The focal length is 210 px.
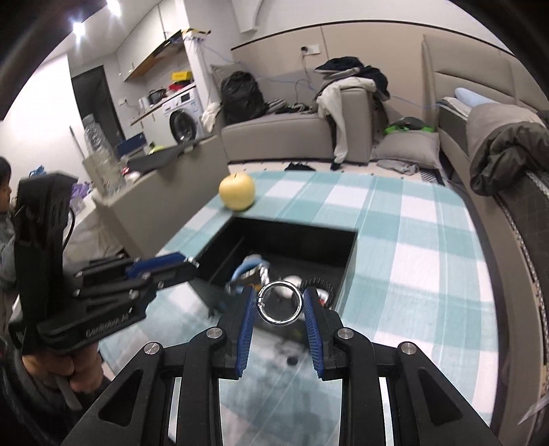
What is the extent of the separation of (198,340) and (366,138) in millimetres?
1393

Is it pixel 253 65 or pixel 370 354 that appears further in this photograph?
pixel 253 65

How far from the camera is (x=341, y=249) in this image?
249 mm

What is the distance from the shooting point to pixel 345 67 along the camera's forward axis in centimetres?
101.2

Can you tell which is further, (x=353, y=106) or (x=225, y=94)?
(x=225, y=94)

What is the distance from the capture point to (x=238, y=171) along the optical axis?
1.588 m

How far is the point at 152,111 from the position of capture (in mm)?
1980

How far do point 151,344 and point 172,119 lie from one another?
2.496 meters

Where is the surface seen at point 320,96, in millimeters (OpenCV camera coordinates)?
(235, -834, 1036)

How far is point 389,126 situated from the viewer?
1336 millimetres

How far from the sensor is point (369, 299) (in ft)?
0.762

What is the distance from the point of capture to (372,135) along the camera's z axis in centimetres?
124.9

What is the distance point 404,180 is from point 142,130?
128.81 inches

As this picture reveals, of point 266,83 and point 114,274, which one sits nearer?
point 114,274

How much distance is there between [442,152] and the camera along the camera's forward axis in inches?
42.80

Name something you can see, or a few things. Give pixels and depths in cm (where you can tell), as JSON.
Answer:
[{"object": "box", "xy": [348, 250]}, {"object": "small black stud", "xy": [292, 360], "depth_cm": 19.6}, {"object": "silver ring", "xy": [279, 301]}]

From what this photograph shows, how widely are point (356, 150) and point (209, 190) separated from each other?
1.040m

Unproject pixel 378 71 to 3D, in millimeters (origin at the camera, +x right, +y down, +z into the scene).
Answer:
(652, -1103, 963)
